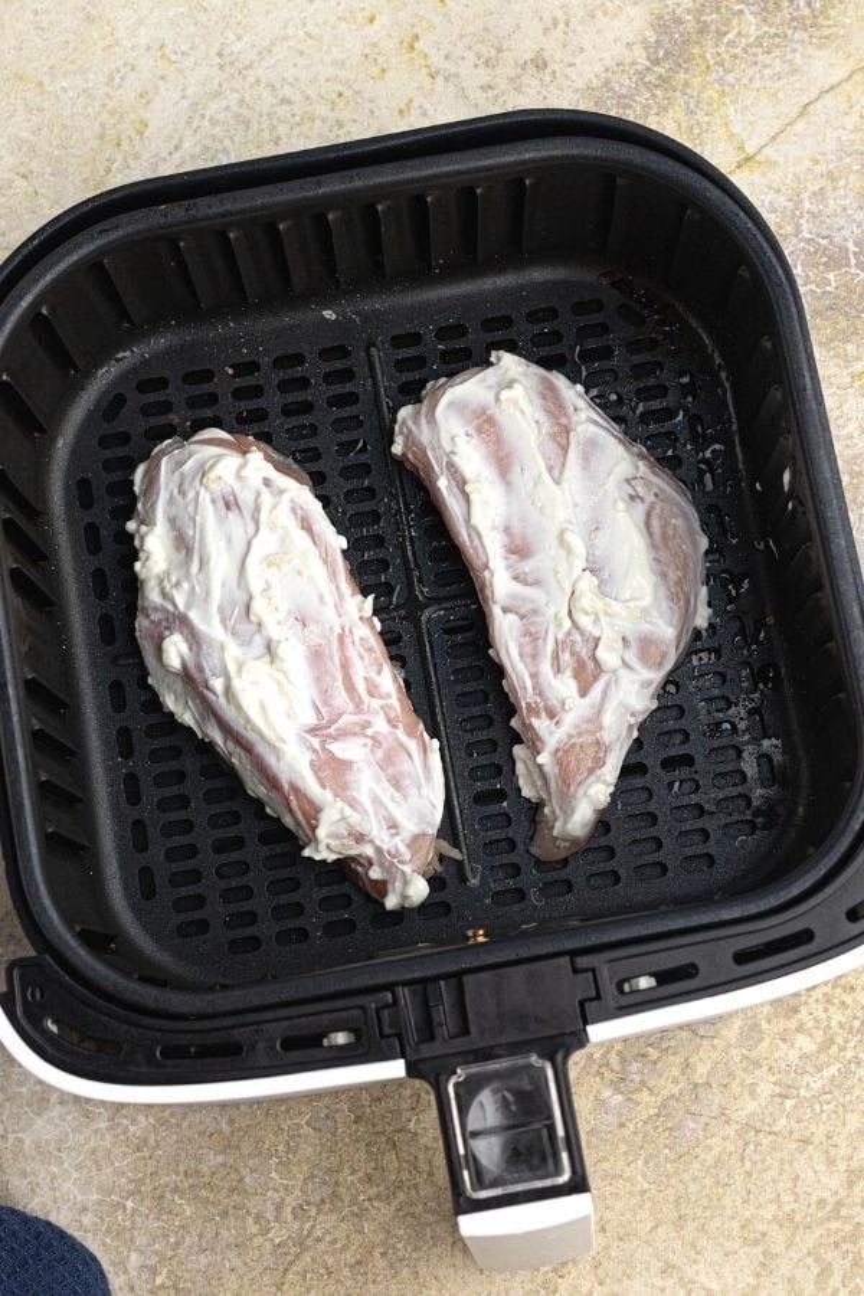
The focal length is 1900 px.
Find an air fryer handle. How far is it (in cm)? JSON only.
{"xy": [516, 1159], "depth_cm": 52.5}
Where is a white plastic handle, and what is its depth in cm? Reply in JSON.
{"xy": [530, 1233], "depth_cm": 52.2}
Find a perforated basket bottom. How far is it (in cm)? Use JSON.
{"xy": [432, 628], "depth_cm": 64.1}
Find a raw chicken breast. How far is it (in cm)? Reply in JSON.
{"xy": [562, 569], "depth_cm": 61.8}
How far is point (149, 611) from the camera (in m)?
0.624
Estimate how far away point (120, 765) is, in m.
0.634
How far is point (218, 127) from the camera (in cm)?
68.7
